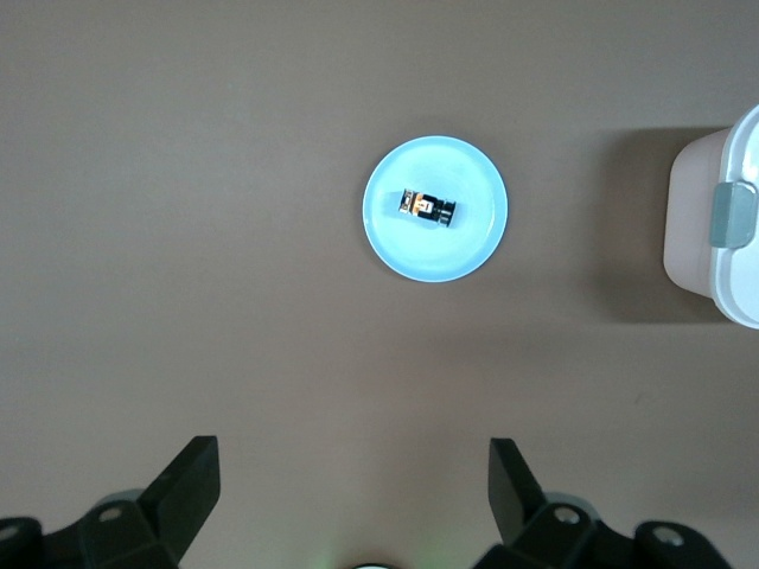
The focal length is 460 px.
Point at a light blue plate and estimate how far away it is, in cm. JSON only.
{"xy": [441, 166], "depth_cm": 59.1}
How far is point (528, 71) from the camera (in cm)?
57.6
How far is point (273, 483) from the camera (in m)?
0.67
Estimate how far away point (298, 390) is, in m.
0.65
